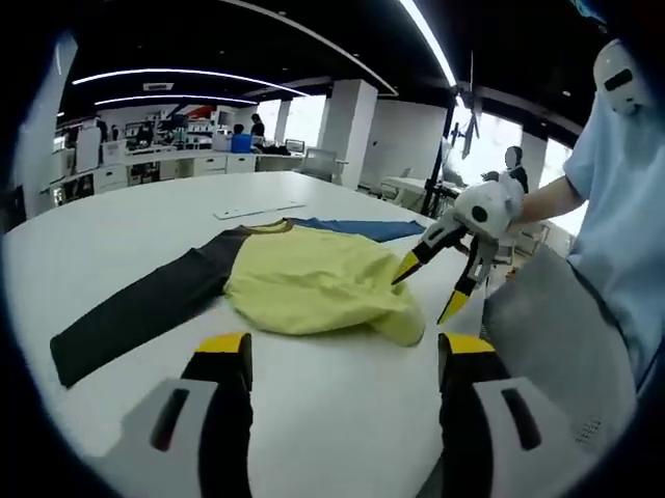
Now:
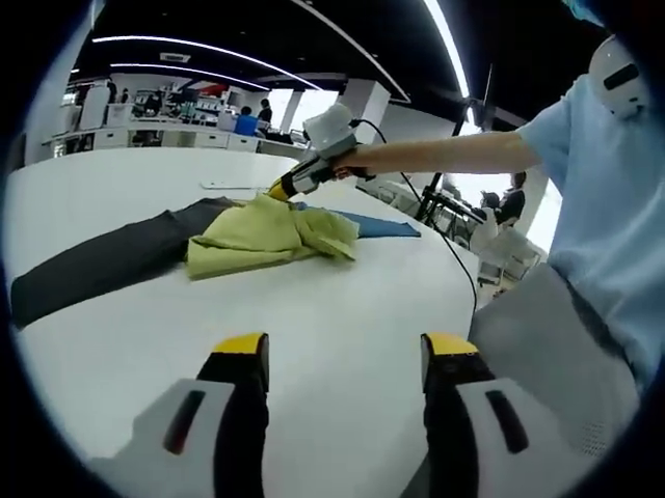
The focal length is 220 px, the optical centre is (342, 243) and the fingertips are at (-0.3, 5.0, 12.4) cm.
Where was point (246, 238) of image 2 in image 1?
[273, 264]
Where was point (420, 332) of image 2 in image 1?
[438, 332]
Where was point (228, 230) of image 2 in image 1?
[254, 260]
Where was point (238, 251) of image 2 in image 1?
[270, 279]
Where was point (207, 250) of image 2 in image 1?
[243, 283]
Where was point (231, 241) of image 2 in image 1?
[260, 270]
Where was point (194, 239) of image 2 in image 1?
[229, 274]
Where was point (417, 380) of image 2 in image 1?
[433, 380]
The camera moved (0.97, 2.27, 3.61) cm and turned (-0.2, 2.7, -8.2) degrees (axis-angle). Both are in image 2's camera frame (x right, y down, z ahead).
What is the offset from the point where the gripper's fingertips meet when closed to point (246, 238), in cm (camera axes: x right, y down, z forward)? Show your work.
In image 1: (273, 264)
Lens distortion: too large to triangulate
Depth ≈ 28.6 cm
Right of the camera ≈ -13.4 cm
Down from the camera ≈ -0.8 cm
Offset = (right, down, depth) - fingertips = (-13.4, -0.8, 28.6) - (-0.3, 5.0, 12.4) = (-13.1, -5.8, 16.2) cm
Between the fingers? no
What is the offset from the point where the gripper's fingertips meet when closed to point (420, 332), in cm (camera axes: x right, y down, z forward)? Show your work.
In image 1: (438, 332)
Lens distortion: too large to triangulate
Depth ≈ 25.3 cm
Right of the camera ≈ 10.0 cm
Down from the camera ≈ 11.4 cm
Offset = (right, down, depth) - fingertips = (10.0, 11.4, 25.3) - (-0.3, 5.0, 12.4) = (10.3, 6.4, 12.9) cm
Between the fingers? no
